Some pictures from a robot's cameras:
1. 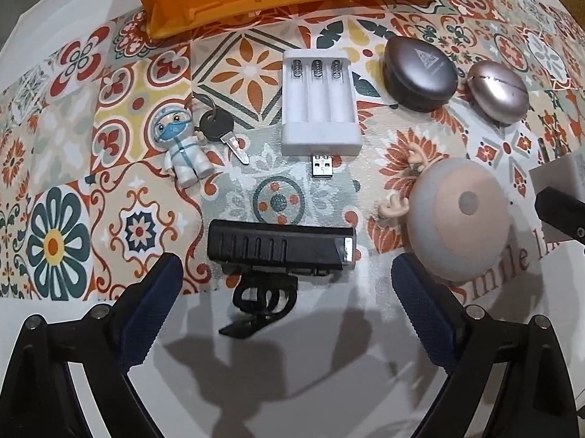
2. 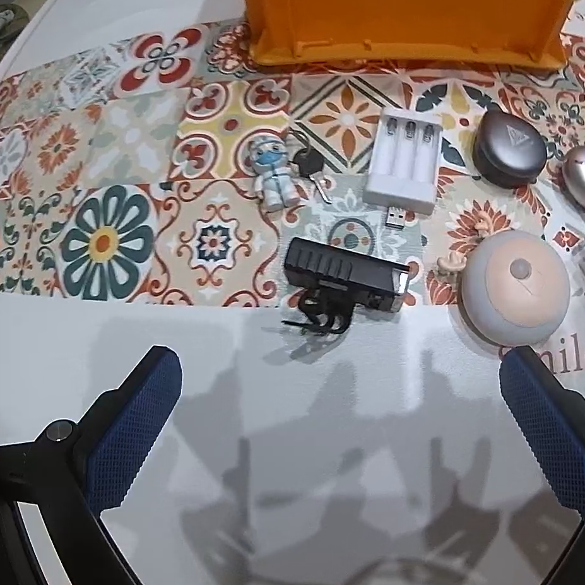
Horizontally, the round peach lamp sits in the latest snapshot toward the right.
